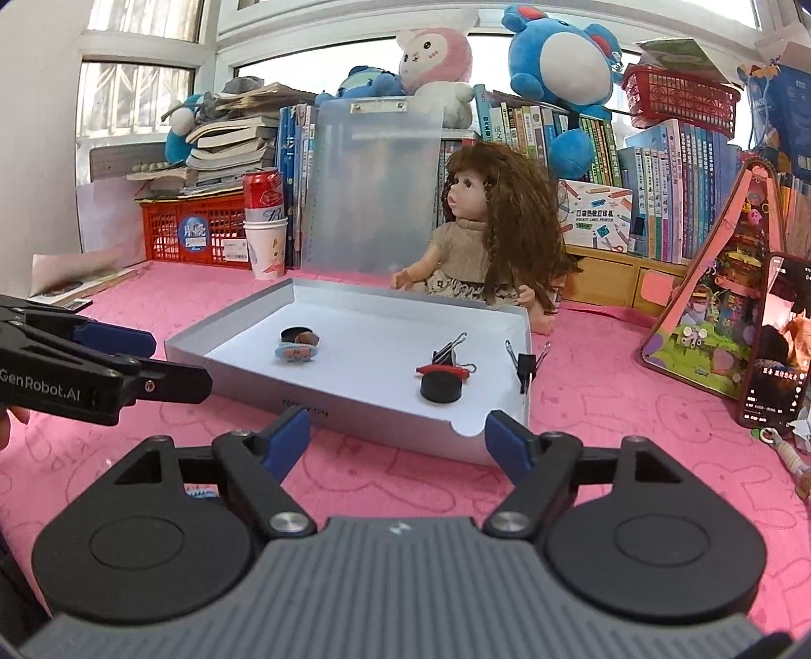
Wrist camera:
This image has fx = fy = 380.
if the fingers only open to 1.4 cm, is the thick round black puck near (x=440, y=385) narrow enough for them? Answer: No
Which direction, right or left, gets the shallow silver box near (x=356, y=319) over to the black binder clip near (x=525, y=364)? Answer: right
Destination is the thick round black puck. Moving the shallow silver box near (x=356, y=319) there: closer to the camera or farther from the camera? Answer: closer
